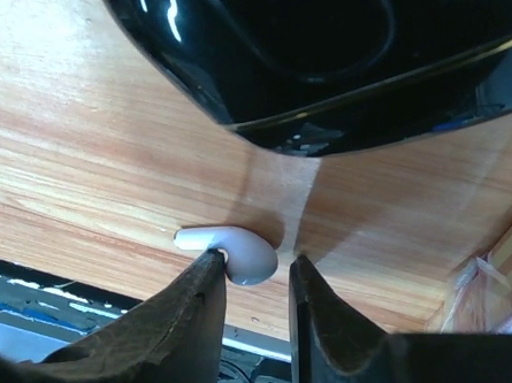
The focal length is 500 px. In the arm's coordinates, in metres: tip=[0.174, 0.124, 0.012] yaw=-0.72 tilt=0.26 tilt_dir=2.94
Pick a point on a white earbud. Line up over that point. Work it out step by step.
White earbud: pixel (251, 257)
Going straight down, the gripper lands at: (256, 259)
Offset right in the image ≈ 0.001 m
Offset up in the image ≈ 0.010 m
Image right, in the arm's axes = (cos(yaw), sin(yaw)) = (cos(-0.72), sin(-0.72)) = (0.752, -0.659)
Image up, in the arm's axes = (-sin(yaw), cos(yaw)) = (0.659, 0.752)
Move = offset right * image right + offset up * image up = 0.001 * (0.752, -0.659) + 0.010 * (0.659, 0.752) = (0.007, 0.007) m
New position = tip + move = (0.174, 0.124) + (0.007, 0.007) = (0.181, 0.131) m
Distance to move = sqrt(0.007^2 + 0.007^2) = 0.010 m
Lined up before the move (within 0.02 m)? 0.010 < 0.02, so yes
